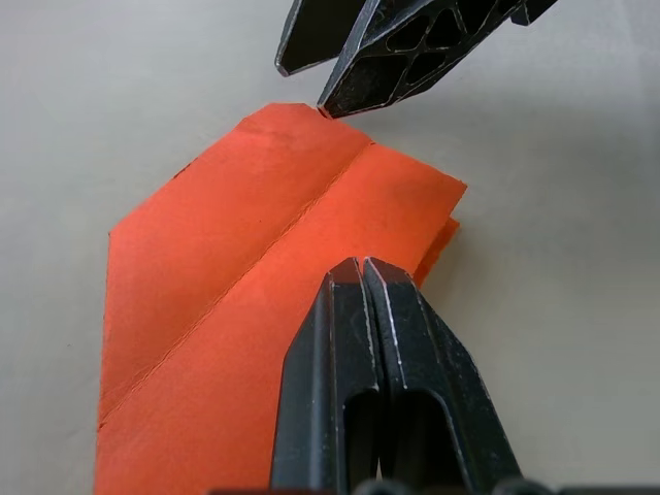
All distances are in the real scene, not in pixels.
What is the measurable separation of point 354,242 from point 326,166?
0.03 metres

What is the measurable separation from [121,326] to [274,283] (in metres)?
0.04

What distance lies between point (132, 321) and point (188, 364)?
0.81 inches

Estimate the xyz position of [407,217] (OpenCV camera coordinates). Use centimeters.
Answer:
(2.4, -0.9, 12.4)

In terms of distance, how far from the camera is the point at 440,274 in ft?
0.44

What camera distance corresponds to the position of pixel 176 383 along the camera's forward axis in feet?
0.30

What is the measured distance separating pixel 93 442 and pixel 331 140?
0.361ft

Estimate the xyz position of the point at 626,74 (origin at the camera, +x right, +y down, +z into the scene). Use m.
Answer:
(0.153, -0.089, 0.207)

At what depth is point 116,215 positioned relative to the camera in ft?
0.43

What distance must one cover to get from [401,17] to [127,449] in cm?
11.6

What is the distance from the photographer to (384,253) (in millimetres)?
116

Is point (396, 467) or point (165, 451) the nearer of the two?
point (396, 467)

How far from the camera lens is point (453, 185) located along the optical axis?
5.53 inches

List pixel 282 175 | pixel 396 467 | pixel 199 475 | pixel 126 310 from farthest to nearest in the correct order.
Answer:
1. pixel 282 175
2. pixel 126 310
3. pixel 199 475
4. pixel 396 467

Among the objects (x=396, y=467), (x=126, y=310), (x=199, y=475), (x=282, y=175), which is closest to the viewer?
(x=396, y=467)

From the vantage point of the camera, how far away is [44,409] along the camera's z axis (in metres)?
0.10

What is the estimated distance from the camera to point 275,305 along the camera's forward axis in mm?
106

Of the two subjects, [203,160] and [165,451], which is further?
[203,160]

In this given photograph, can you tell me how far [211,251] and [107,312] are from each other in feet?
0.10

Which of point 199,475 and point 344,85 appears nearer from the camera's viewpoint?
point 199,475

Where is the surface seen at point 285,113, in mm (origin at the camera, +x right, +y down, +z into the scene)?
(-17, -50, 153)

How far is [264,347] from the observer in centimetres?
9.7

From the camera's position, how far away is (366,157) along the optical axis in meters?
0.14
